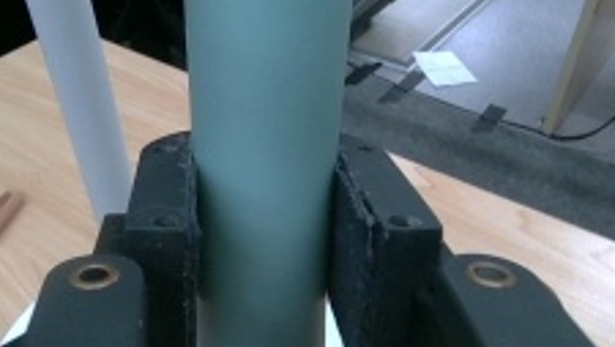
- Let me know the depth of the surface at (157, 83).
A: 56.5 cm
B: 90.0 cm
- A
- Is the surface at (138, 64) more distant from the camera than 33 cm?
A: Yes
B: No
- A
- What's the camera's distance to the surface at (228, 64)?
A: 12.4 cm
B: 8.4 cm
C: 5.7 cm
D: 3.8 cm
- B
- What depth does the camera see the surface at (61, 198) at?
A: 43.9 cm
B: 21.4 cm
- A
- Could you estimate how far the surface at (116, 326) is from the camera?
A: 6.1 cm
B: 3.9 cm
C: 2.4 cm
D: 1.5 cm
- A
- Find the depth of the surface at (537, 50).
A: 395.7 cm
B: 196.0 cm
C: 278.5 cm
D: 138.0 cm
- B
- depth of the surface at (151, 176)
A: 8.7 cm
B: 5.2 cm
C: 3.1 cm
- A
